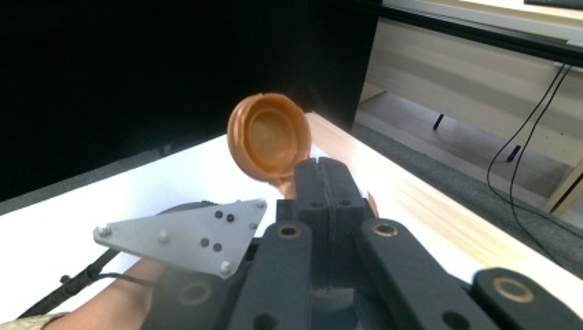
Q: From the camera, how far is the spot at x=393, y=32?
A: approximately 1.46 m
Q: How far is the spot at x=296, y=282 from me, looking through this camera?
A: approximately 0.05 m
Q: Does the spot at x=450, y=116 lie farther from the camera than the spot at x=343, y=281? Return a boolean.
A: true
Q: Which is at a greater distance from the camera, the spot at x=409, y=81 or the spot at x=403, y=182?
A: the spot at x=409, y=81
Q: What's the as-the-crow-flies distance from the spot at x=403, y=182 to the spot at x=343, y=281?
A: approximately 0.45 m
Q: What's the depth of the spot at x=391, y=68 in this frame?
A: approximately 1.55 m
